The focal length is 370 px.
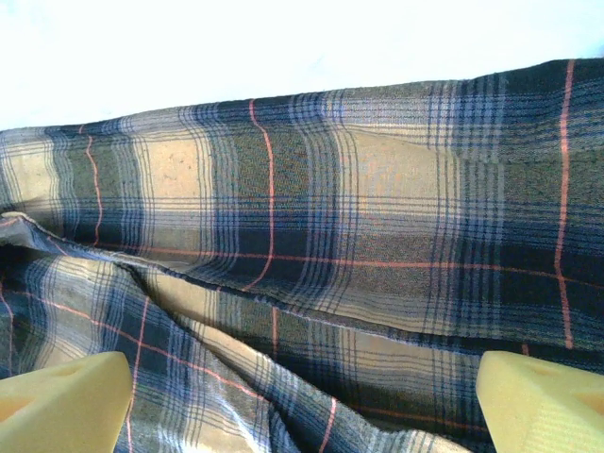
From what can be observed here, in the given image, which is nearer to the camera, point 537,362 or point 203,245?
point 537,362

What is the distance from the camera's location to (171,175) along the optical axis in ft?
0.745

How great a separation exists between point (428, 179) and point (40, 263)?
0.889 ft

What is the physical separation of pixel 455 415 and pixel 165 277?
0.181 m

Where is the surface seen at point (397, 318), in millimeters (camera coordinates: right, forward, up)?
(45, 175, -42)

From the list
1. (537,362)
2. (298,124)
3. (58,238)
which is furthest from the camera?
(58,238)

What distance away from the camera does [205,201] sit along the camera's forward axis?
0.721 ft

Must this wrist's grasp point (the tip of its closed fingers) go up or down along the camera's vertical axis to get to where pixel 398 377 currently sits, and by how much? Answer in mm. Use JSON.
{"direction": "down", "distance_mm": 37}

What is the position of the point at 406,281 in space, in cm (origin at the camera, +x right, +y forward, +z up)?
(4.9, 17.5, -2.4)

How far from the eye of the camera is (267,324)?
0.211 metres

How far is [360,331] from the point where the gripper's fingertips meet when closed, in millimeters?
96

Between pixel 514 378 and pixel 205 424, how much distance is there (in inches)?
7.50

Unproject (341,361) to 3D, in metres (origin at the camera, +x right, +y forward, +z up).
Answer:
(0.020, 0.193, -0.068)

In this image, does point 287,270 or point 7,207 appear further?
point 7,207

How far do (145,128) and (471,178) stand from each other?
178mm

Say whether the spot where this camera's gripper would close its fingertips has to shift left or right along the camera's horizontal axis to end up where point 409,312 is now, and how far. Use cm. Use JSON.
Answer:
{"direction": "right", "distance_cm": 4.9}

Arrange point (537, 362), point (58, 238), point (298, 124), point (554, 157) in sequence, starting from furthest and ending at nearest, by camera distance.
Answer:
point (58, 238) > point (298, 124) > point (554, 157) > point (537, 362)

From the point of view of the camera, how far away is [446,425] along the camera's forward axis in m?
0.173

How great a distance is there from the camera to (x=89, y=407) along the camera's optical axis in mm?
77

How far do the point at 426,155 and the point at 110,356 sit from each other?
14.2 centimetres

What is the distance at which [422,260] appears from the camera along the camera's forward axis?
171 millimetres

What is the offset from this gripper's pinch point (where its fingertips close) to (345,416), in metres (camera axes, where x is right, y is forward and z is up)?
(0.020, 0.079, -0.052)

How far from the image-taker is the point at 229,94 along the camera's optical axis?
0.694ft

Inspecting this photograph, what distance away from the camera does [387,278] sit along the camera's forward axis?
0.589 ft

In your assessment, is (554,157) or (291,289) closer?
(554,157)

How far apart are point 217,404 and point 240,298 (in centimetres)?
6.2

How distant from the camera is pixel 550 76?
129mm
